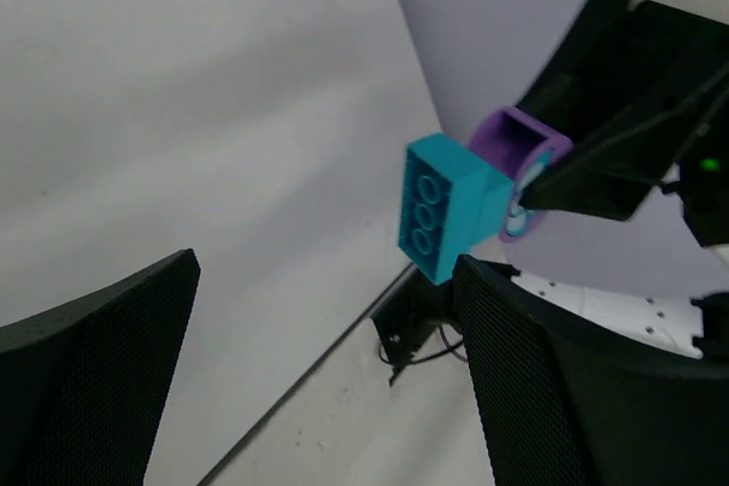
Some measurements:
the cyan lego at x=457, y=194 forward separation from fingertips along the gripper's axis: 4.4 centimetres
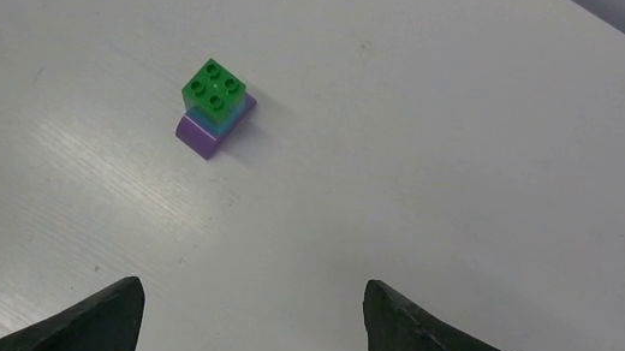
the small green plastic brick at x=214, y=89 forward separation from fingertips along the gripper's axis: 19.3 centimetres
